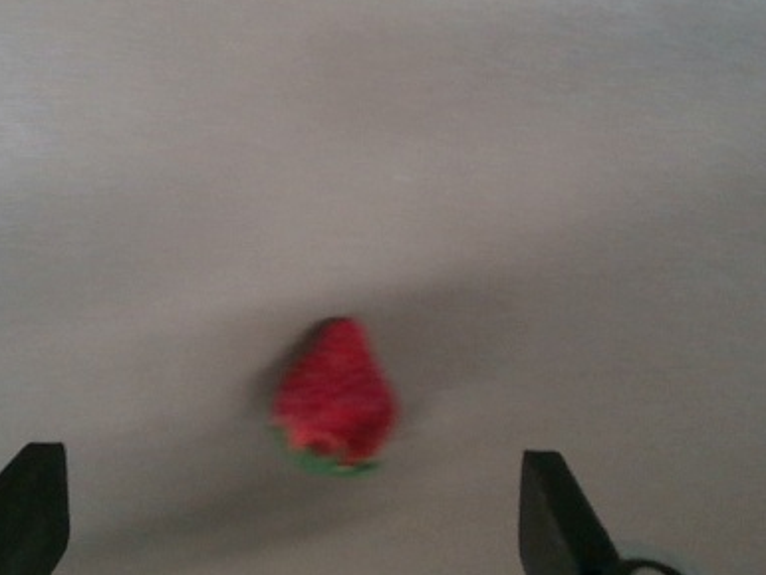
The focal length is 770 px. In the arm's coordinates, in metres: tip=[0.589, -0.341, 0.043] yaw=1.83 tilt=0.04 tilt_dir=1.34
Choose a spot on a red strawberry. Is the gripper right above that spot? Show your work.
Red strawberry: at (334, 411)
Spot straight below the gripper: (297, 443)
Offset right in the image ≈ 0.008 m
Offset up in the image ≈ 0.008 m
Image right, in the arm's axes = (cos(yaw), sin(yaw)) = (cos(1.83), sin(1.83)) = (-0.256, 0.967)
Image up, in the arm's axes = (-sin(yaw), cos(yaw)) = (-0.967, -0.256)
Move = offset right × image right + offset up × image up = 0.008 × (-0.256, 0.967) + 0.008 × (-0.967, -0.256) = (-0.010, 0.006) m
Target = tip + move = (0.589, -0.341) + (-0.010, 0.006) = (0.579, -0.335) m
Distance to move = √((-0.010)² + 0.006²) = 0.012 m
Lined up (within 0.02 m)? 0.012 < 0.02, so yes
